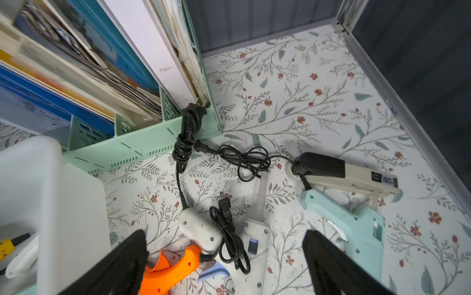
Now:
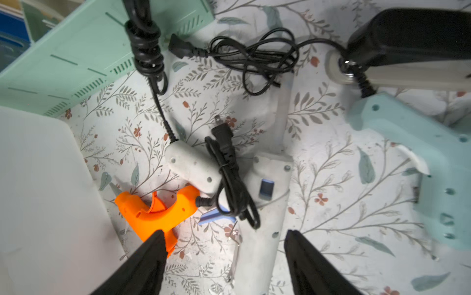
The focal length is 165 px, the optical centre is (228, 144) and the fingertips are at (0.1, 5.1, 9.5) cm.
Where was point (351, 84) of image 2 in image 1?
[300, 181]
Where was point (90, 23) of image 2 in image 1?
[155, 131]
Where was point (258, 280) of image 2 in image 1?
out of view
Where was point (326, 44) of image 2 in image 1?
[284, 158]
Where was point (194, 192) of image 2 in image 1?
[198, 250]
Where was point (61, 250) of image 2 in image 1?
out of view
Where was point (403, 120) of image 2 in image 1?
[326, 205]
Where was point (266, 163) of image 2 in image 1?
[253, 227]
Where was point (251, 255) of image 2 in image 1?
out of view
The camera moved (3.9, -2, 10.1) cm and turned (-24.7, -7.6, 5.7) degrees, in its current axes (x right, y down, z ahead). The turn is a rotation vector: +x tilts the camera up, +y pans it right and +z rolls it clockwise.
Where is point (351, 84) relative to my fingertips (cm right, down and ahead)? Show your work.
In image 1: (300, 181)
Lens distortion: small
With the camera's turn undone = (300, 181) rotated by (24.7, 7.6, -5.7) degrees = (329, 100)
Disparity in x = 329 - 351 = -22 px
Pixels from centre = 329 - 228 = 101 px
Depth = (focal length × move right - pixels from centre × move ahead) / disparity = (165 × 3.9 - 101 × 10.1) / (-22) = (643.5 - 1020.1) / (-22) = -376.6 / (-22) = 17.1 cm
Right of the camera ≈ 12.8 cm
Down from the camera ≈ -5.8 cm
Offset = (right, down, depth) - fingertips = (12.8, -5.8, 17.1) - (0.1, 5.1, 9.5) = (12.7, -10.9, 7.6) cm
Between the fingers? no
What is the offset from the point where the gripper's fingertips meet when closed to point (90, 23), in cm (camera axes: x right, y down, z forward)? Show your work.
In image 1: (155, 131)
Lens distortion: small
With the camera's turn undone = (155, 131) rotated by (24.7, 7.6, -5.7) degrees = (168, 62)
Disparity in x = 168 - 90 = 78 px
Pixels from centre = 168 - 228 = -60 px
Depth = (focal length × move right - pixels from centre × move ahead) / disparity = (165 × 3.9 - (-60) × 10.1) / 78 = (643.5 - (-606)) / 78 = 1249.5 / 78 = 16.0 cm
Right of the camera ≈ -13.4 cm
Down from the camera ≈ -10.9 cm
Offset = (right, down, depth) - fingertips = (-13.4, -10.9, 16.0) - (0.1, 5.1, 9.5) = (-13.5, -16.0, 6.5) cm
Between the fingers? no
